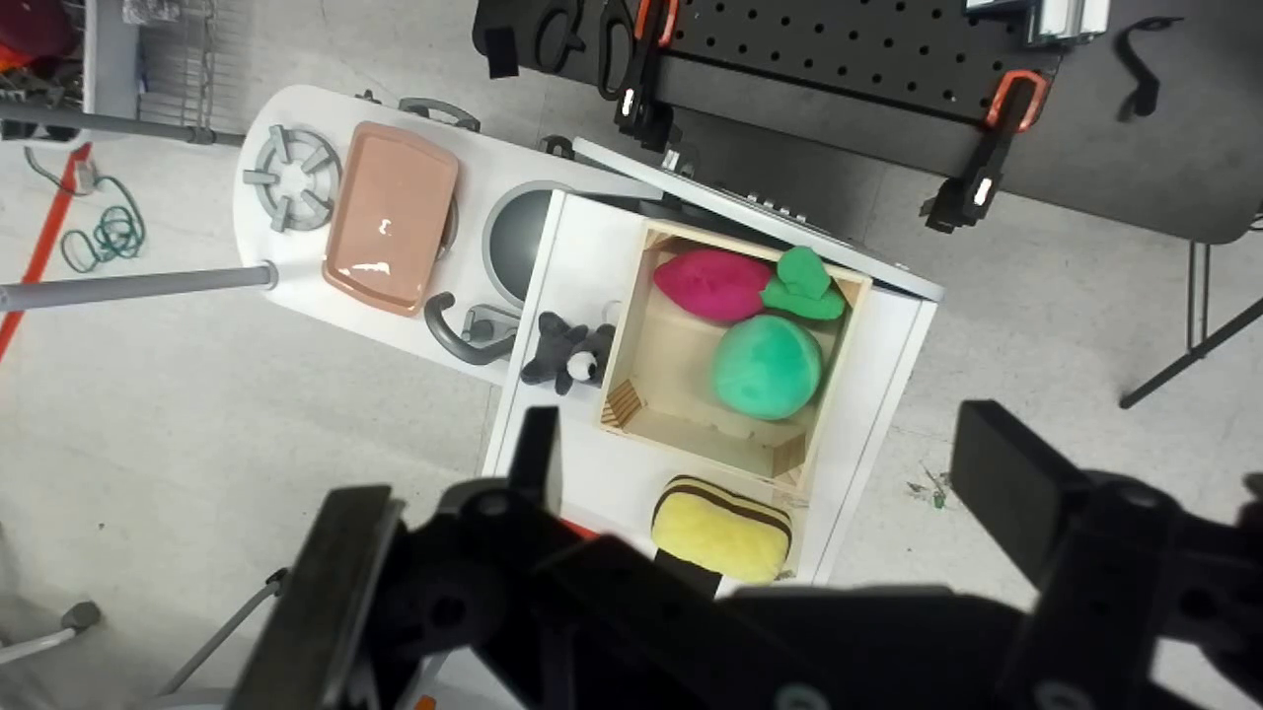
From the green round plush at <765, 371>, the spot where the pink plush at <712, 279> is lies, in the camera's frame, 2.9 cm to the left, 5.3 cm up and 0.9 cm forward.
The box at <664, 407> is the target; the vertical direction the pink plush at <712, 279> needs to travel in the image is down.
